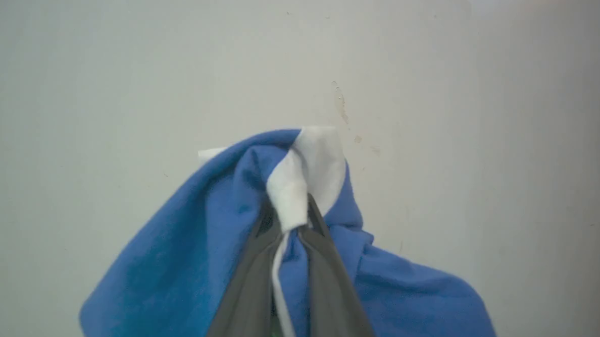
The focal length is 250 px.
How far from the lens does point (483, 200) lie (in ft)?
1.887

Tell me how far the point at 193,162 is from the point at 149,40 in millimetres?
223

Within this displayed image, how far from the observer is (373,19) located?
19.84 inches

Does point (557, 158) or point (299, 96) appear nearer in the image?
point (299, 96)

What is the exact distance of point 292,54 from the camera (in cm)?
47.2

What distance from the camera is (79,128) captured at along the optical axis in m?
0.396

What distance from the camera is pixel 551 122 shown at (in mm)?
617

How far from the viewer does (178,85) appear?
43.0 centimetres

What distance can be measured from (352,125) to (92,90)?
0.463 metres

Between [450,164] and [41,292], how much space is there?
804 mm

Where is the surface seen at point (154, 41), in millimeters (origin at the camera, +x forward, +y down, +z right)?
(417, -220, -251)

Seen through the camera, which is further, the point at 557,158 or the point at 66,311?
the point at 557,158

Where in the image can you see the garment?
[167,275]

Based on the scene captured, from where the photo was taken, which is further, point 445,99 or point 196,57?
point 445,99

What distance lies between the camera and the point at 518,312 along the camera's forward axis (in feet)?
2.033

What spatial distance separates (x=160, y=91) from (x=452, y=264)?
0.694m

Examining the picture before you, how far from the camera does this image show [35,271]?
384 millimetres

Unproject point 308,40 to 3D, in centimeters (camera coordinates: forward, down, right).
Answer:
(47.8, -24.8, 1.7)
